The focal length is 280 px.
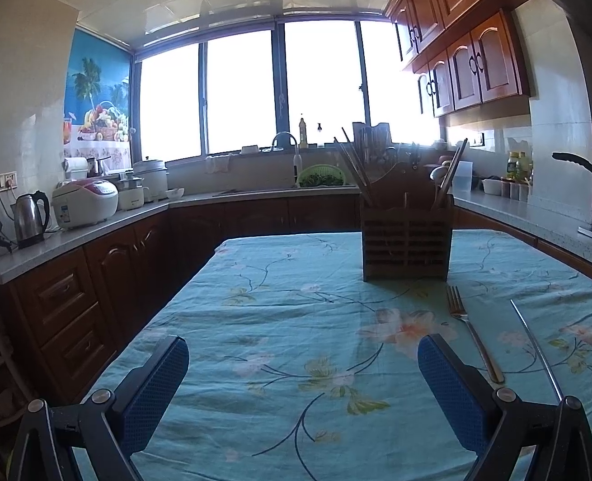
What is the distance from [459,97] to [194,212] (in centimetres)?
164.8

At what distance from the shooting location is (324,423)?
0.602ft

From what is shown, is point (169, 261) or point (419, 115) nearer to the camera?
point (169, 261)

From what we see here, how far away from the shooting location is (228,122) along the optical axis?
6.612 feet

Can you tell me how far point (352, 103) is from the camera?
195.5cm

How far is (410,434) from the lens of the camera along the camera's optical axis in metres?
0.160

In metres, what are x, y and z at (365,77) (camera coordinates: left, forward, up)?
(-0.531, 1.881, 1.272)

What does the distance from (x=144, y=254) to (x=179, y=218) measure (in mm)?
349

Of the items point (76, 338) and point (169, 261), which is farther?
point (169, 261)

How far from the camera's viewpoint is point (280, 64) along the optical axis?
185.4cm

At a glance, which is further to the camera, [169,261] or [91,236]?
[169,261]

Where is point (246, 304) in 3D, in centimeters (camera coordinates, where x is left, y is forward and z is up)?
(7.0, 38.7, -9.0)

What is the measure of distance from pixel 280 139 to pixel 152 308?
4.644 feet

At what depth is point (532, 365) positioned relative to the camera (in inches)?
7.53

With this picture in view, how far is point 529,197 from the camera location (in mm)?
882

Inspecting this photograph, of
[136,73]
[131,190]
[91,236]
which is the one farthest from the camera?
[136,73]

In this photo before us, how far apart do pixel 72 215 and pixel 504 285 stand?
4.727ft

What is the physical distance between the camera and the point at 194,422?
184mm

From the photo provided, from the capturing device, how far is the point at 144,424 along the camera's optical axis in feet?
0.202

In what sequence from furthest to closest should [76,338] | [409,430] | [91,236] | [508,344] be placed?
1. [91,236]
2. [76,338]
3. [508,344]
4. [409,430]

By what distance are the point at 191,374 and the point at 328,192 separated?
4.260 feet

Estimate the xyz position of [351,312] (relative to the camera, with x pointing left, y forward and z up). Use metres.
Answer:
(-0.071, 0.349, -0.092)

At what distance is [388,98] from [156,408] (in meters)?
2.335
